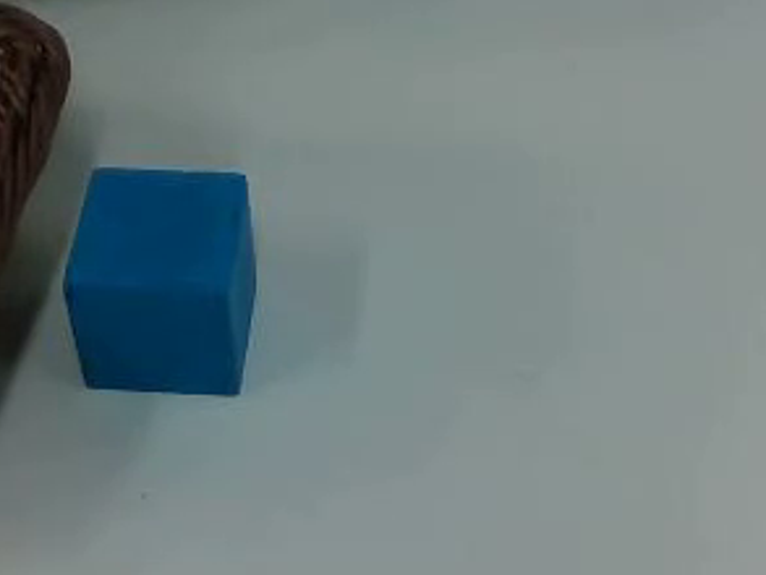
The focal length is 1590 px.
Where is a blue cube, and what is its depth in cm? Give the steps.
Pixel: (163, 278)
Opposite edges: (156, 391), (163, 171)
Size in the image = sqrt((163 - 156)^2 + (391 - 171)^2) = 220 px
True size: about 6.8 cm
Depth = focal length * true size / size in the image = 1590 * 6.8 / 220 = 49.1 cm
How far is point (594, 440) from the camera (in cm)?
47.8
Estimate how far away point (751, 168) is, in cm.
54.8
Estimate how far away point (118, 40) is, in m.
0.606
